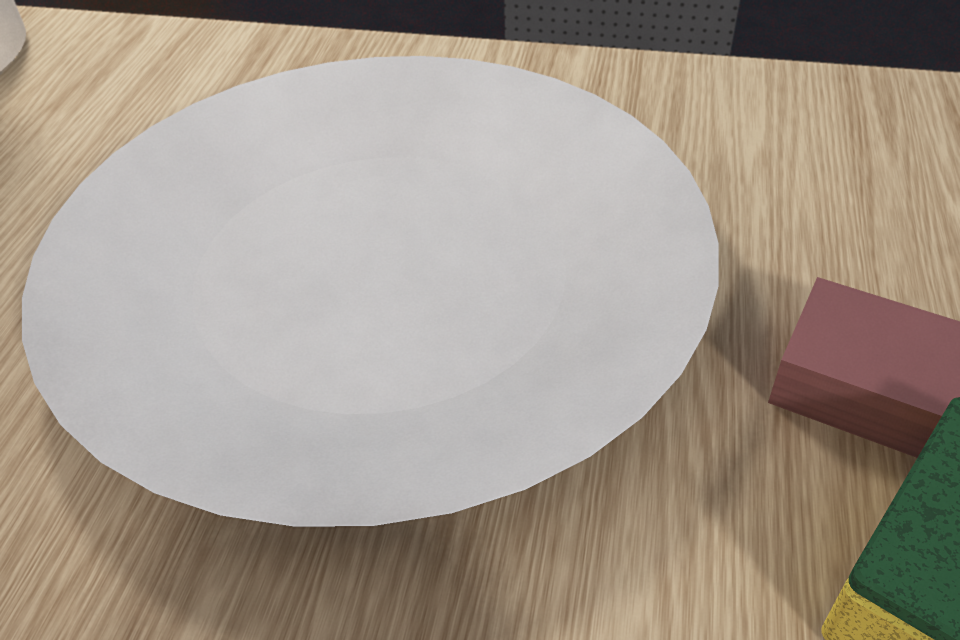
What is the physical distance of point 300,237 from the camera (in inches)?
11.76

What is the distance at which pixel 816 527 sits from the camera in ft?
0.730

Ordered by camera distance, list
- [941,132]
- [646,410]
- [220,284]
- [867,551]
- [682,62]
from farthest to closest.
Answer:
[682,62], [941,132], [220,284], [646,410], [867,551]

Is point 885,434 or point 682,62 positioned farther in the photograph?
point 682,62

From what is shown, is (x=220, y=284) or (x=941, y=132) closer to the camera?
(x=220, y=284)

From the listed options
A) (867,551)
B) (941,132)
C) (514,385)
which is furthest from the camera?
(941,132)

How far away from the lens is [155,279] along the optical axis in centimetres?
28.1

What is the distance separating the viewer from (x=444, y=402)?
24.8cm

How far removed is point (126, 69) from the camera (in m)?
0.385

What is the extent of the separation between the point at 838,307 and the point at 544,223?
97 mm

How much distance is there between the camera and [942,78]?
36.0 centimetres

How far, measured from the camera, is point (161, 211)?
0.300 metres

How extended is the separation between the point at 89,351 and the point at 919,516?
212mm

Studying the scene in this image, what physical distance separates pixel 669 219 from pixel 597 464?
0.086 m

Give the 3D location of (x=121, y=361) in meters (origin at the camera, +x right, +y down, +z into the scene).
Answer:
(-0.100, 0.012, 0.251)

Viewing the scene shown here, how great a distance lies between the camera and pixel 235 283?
28.4 centimetres

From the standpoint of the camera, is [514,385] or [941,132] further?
[941,132]

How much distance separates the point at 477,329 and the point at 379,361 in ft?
0.100

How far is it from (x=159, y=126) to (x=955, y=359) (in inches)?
10.37

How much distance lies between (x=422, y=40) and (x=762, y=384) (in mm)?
224

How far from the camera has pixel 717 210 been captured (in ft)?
1.010

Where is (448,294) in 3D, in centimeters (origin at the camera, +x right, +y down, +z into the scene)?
(-1.0, -0.8, 27.8)

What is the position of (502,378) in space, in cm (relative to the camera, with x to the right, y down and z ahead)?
(0.6, 1.6, 25.3)
